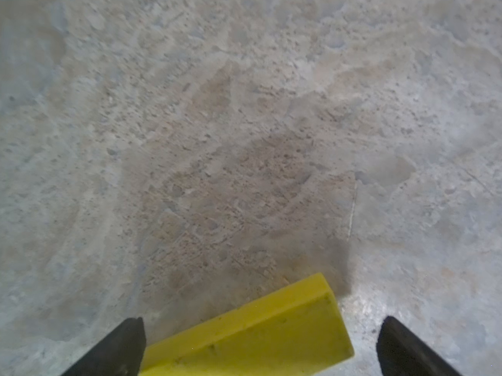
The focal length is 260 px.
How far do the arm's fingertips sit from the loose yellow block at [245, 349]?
0.009m

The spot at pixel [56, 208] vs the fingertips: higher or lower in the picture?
higher

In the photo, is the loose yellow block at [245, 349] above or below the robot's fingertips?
below

